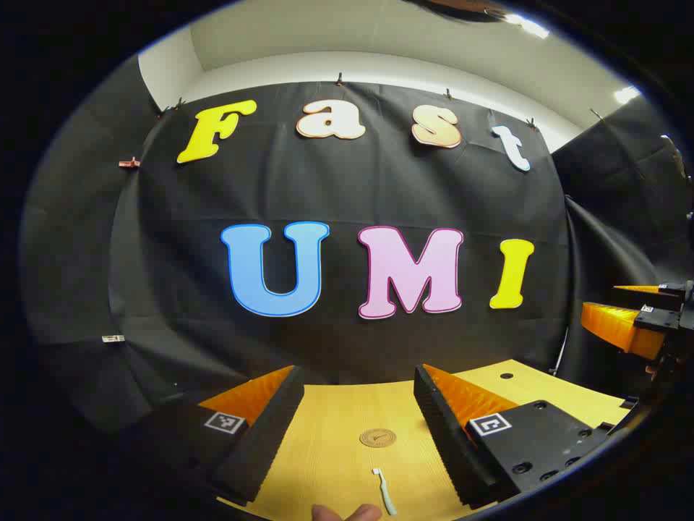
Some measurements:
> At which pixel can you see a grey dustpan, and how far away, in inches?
The camera can't see the grey dustpan from here.
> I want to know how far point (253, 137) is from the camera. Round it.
27 inches
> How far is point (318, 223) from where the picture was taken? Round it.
27 inches
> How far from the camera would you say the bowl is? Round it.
There isn't a bowl in this view.
